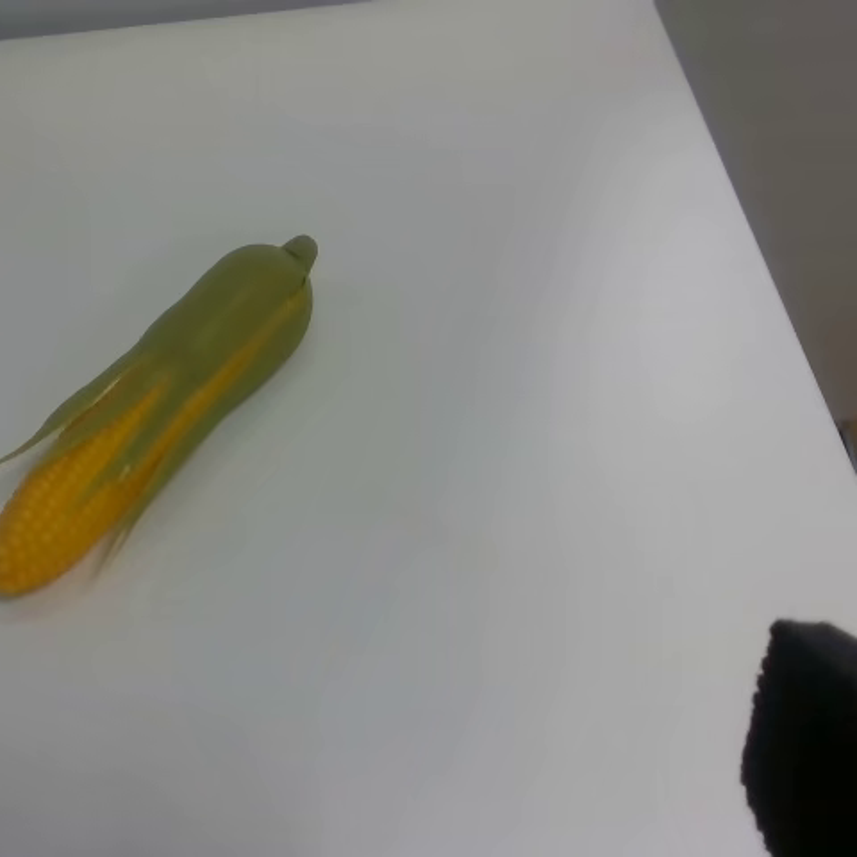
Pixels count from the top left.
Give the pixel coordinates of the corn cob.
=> (141, 418)
